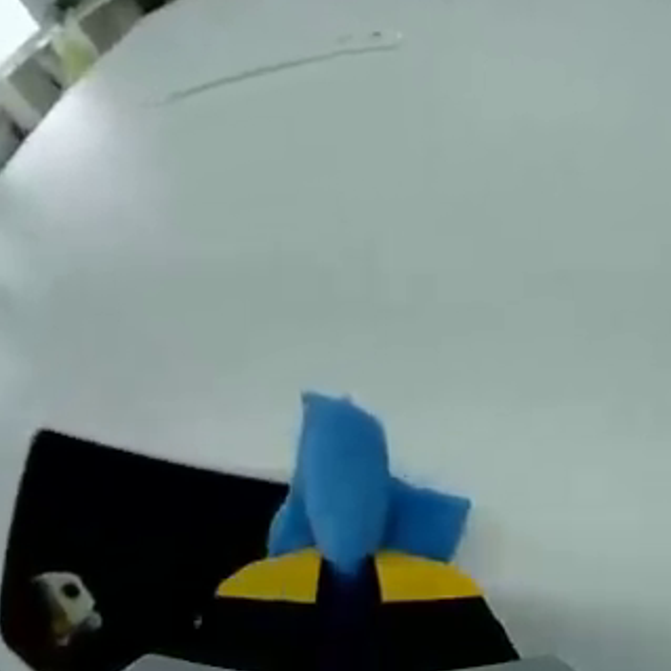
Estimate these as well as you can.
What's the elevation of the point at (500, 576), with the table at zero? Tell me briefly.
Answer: Relative to the table, the height of the point at (500, 576) is 0.0 centimetres.
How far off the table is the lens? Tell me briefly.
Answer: The lens's height over the table is 17.6 centimetres.
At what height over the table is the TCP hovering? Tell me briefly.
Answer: The fingertips are 4.1 centimetres off the table.
